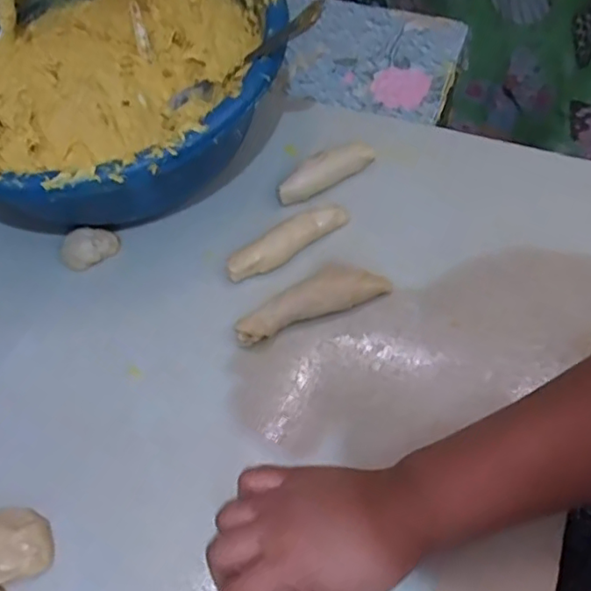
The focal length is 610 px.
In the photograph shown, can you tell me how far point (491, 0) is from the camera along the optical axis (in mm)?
1005

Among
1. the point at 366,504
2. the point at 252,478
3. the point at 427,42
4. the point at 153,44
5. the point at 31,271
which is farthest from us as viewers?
the point at 427,42

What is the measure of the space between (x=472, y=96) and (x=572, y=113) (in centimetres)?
19.6

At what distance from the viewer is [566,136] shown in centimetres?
108.0

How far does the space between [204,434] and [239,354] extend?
0.210ft

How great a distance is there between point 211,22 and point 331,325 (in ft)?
0.988

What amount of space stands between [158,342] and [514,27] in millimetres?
885

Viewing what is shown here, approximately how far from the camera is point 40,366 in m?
0.455

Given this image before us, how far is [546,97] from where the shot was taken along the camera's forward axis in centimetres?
109.3

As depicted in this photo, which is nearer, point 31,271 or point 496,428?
point 496,428

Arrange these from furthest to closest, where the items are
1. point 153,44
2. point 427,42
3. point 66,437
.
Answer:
point 427,42 → point 153,44 → point 66,437

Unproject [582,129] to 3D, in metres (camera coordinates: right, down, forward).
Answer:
(0.502, -0.291, 1.059)

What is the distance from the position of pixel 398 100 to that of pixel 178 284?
28.7 cm

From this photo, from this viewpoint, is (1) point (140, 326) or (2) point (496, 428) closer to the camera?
(2) point (496, 428)

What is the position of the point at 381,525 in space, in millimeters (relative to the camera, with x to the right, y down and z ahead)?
(47, 126, 332)

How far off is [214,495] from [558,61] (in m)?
0.958

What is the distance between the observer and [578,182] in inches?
20.11

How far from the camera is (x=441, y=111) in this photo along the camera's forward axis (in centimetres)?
59.0

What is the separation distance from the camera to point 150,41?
1.863 feet

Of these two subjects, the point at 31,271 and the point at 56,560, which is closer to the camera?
the point at 56,560

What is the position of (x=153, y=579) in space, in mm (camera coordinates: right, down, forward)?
(-89, 179, 382)

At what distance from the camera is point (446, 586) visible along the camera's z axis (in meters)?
0.371

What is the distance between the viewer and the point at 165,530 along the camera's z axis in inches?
15.66
